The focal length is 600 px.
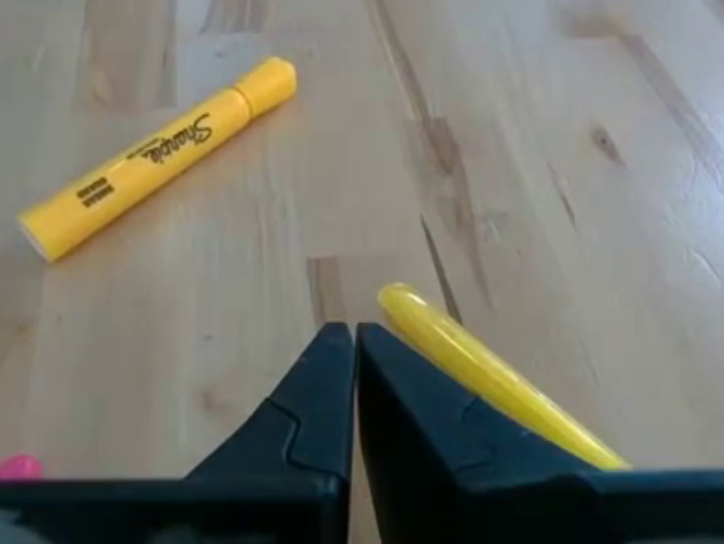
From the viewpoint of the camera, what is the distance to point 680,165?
249 millimetres

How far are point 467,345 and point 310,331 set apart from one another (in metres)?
0.049

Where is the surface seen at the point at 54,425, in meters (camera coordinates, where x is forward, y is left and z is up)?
(0.167, 0.089, -0.044)

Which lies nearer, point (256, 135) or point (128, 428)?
point (128, 428)

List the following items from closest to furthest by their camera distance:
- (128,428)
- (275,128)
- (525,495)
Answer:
1. (525,495)
2. (128,428)
3. (275,128)

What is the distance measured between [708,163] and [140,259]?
223 mm

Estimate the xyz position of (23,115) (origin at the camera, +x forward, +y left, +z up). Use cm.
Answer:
(22.9, 13.8, 6.4)

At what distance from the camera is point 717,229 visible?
0.232 metres

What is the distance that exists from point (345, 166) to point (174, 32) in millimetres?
112

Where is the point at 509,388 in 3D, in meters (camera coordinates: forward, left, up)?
(0.182, -0.043, -0.034)

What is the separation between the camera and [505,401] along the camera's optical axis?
0.183 meters

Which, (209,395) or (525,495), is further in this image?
(209,395)

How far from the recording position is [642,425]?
0.187 metres

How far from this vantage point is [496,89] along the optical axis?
0.264 m

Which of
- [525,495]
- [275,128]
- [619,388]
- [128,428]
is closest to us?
[525,495]

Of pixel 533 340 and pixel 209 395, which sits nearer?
pixel 209 395

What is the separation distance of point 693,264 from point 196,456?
7.10 inches

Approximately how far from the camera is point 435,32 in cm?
28.2

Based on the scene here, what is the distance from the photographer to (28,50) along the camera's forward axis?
0.251 m

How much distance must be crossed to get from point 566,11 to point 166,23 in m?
0.195

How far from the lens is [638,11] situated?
0.305m

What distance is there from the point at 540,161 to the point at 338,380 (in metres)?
0.187

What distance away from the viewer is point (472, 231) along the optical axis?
22.0 centimetres
